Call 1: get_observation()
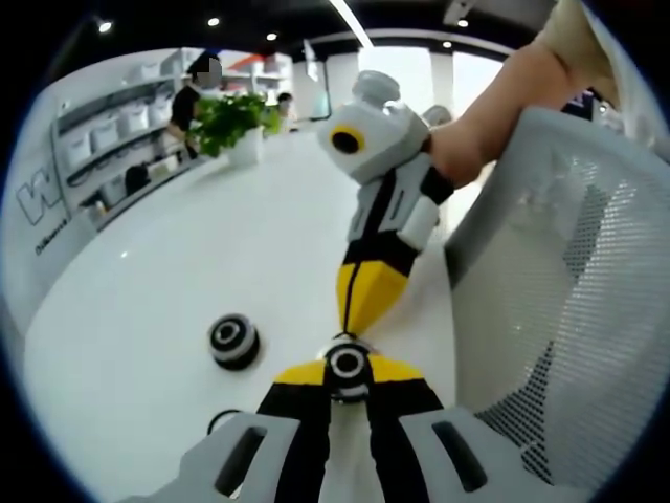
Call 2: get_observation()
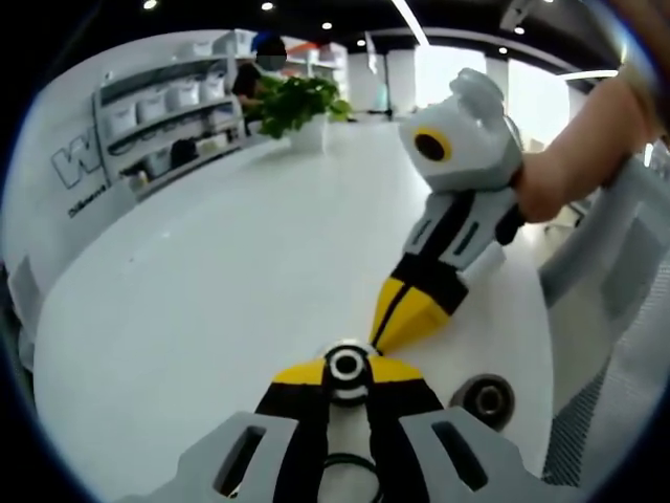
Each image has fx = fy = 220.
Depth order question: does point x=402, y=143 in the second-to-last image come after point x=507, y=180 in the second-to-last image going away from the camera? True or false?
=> false
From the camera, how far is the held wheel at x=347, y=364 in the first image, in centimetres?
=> The held wheel at x=347, y=364 in the first image sits about 12.2 cm away.
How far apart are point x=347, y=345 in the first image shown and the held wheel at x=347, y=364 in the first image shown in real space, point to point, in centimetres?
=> About 1.3 cm, straight-line.
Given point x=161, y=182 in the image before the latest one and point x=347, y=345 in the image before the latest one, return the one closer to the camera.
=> It's point x=347, y=345 in the image before the latest one.
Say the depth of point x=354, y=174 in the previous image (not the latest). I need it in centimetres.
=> Roughly 18.3 cm from the viewpoint.
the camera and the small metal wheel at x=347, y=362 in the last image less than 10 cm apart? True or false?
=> false
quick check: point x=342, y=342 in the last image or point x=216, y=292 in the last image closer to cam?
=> Point x=342, y=342 in the last image is closest.
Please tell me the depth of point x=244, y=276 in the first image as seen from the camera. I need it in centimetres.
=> Somewhere near 22.5 cm.
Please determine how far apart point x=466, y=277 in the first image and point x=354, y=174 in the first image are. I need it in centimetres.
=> Best guess: 16.2 cm.
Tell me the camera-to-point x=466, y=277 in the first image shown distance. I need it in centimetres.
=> It's 22.1 cm away.
